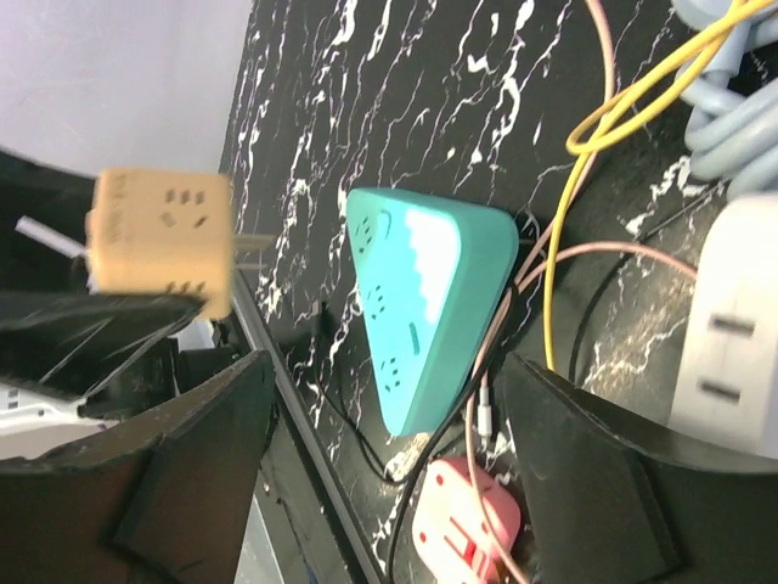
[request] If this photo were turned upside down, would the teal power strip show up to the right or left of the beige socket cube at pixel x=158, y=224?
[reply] left
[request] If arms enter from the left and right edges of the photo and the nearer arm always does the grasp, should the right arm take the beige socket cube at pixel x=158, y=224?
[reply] no
